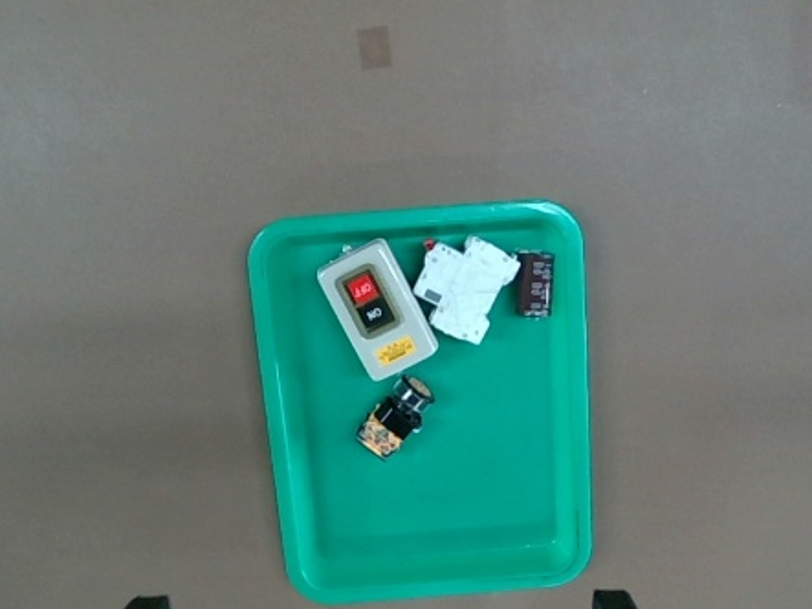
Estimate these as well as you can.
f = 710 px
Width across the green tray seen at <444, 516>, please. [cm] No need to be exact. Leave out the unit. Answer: 27
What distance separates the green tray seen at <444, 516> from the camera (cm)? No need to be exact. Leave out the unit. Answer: 63
